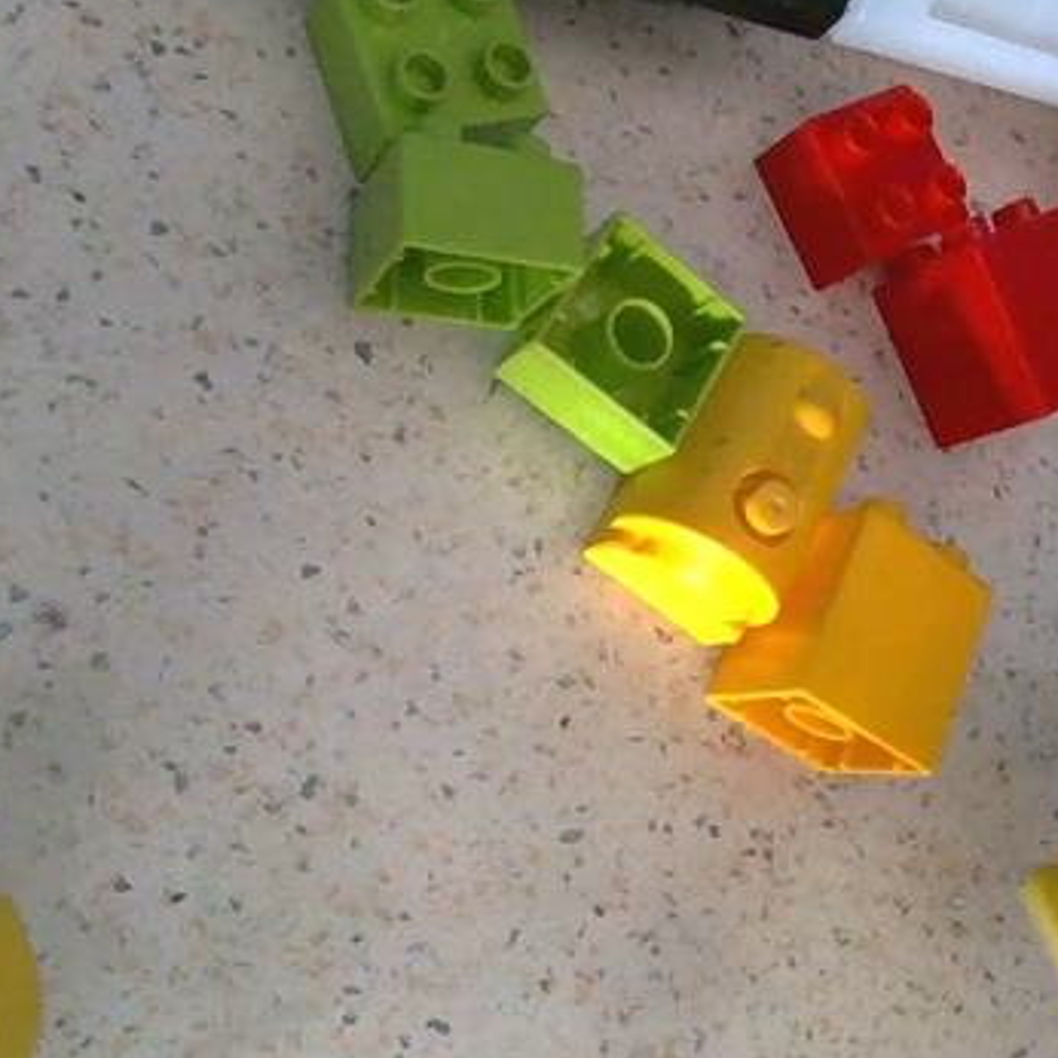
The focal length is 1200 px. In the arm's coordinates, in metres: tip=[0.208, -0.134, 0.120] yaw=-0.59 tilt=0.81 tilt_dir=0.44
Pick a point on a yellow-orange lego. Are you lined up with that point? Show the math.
Yellow-orange lego: pixel (854, 680)
Spot straight below the gripper: (290, 860)
Gap right in the image ≈ 0.087 m
Gap up in the image ≈ 0.030 m
Image right, in the arm's axes = (cos(yaw), sin(yaw)) = (cos(-0.59), sin(-0.59)) = (0.831, -0.556)
Image up, in the arm's axes = (-sin(yaw), cos(yaw)) = (0.556, 0.831)
Move = gap right × image right + gap up × image up = 0.087 × (0.831, -0.556) + 0.030 × (0.556, 0.831) = (0.089, -0.023) m
New position = tip + move = (0.208, -0.134) + (0.089, -0.023) = (0.297, -0.157) m
Length of the move = √(0.089² + (-0.023)²) = 0.092 m
Lined up (within 0.02 m)? 0.092 ≥ 0.02, so no
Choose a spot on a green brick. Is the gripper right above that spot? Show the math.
Green brick: pixel (420, 38)
Spot straight below the gripper: (290, 860)
Gap right in the image ≈ 0.009 m
Gap up in the image ≈ 0.135 m
Image right, in the arm's axes = (cos(yaw), sin(yaw)) = (cos(-0.59), sin(-0.59)) = (0.831, -0.556)
Image up, in the arm's axes = (-sin(yaw), cos(yaw)) = (0.556, 0.831)
Move = gap right × image right + gap up × image up = 0.009 × (0.831, -0.556) + 0.135 × (0.556, 0.831) = (0.083, 0.107) m
New position = tip + move = (0.208, -0.134) + (0.083, 0.107) = (0.291, -0.027) m
Length of the move = √(0.083² + 0.107²) = 0.135 m
Lined up (within 0.02 m)? 0.135 ≥ 0.02, so no
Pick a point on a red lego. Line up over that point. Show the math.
Red lego: pixel (860, 181)
Spot straight below the gripper: (290, 860)
Gap right in the image ≈ 0.102 m
Gap up in the image ≈ 0.131 m
Image right, in the arm's axes = (cos(yaw), sin(yaw)) = (cos(-0.59), sin(-0.59)) = (0.831, -0.556)
Image up, in the arm's axes = (-sin(yaw), cos(yaw)) = (0.556, 0.831)
Move = gap right × image right + gap up × image up = 0.102 × (0.831, -0.556) + 0.131 × (0.556, 0.831) = (0.158, 0.052) m
New position = tip + move = (0.208, -0.134) + (0.158, 0.052) = (0.366, -0.082) m
Length of the move = √(0.158² + 0.052²) = 0.166 m
Already lined up (within 0.02 m)? 0.166 ≥ 0.02, so no
